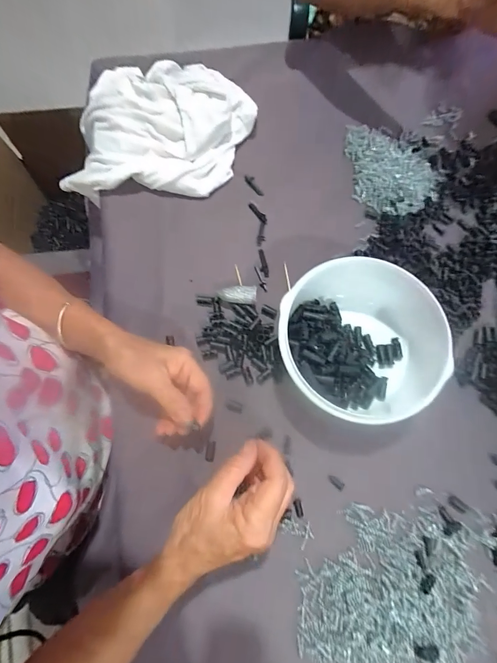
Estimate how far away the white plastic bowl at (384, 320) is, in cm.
35.2
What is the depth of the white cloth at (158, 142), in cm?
45.5
